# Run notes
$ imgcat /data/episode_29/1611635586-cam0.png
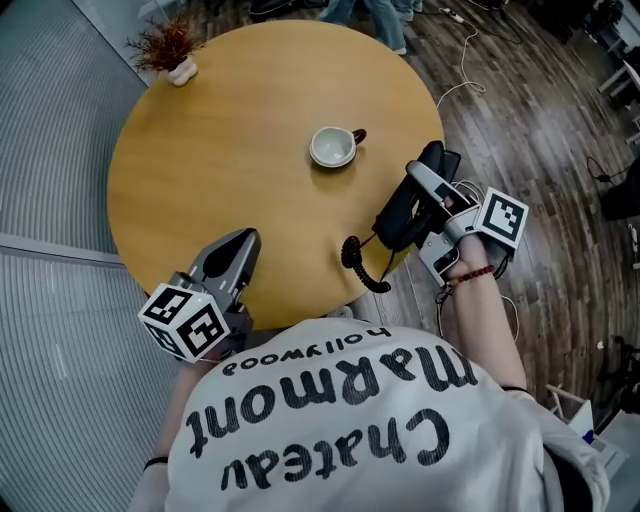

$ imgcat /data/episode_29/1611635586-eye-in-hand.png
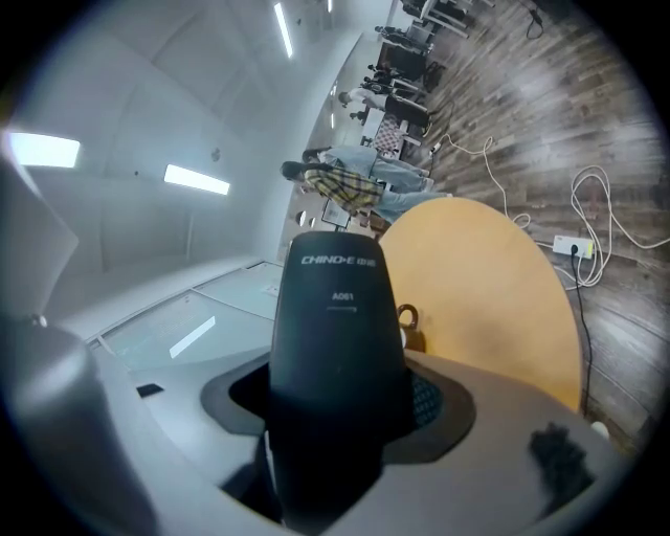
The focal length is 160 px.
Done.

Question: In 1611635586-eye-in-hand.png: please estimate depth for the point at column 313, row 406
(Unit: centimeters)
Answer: 8

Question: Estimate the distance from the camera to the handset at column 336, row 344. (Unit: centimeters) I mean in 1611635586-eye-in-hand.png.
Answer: 9

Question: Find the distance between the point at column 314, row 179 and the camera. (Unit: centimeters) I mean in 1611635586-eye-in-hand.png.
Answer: 116

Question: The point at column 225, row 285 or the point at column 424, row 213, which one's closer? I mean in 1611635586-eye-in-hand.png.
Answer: point at column 424, row 213

